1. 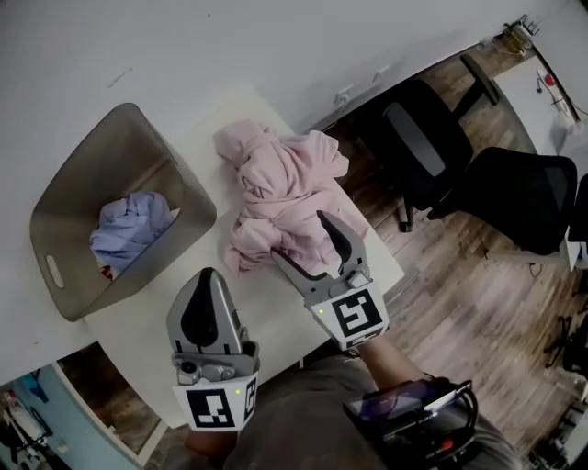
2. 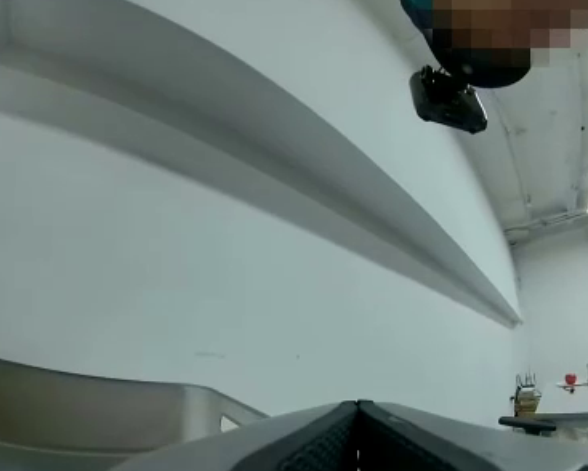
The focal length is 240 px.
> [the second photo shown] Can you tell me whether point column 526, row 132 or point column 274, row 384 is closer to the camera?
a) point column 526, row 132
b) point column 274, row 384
b)
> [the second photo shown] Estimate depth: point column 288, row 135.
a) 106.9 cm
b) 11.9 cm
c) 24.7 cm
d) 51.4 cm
d)
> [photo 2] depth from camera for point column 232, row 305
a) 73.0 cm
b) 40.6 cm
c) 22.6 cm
b)
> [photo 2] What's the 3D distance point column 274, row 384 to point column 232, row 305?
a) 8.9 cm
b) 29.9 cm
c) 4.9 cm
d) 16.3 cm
d)
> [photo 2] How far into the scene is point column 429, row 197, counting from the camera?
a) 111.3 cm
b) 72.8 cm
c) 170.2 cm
b)
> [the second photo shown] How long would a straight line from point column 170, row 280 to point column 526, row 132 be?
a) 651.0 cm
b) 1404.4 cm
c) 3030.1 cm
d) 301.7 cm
d)
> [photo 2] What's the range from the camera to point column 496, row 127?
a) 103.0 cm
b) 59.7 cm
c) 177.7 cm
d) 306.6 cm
c)
